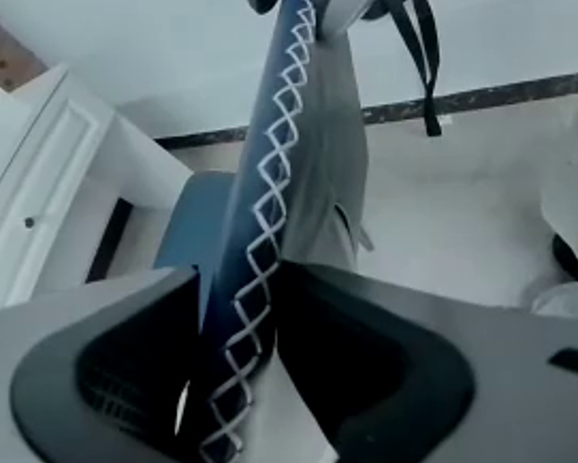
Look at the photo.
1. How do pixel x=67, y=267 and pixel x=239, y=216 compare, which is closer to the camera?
pixel x=239, y=216
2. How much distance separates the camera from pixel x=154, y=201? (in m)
1.275
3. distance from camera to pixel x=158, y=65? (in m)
0.885
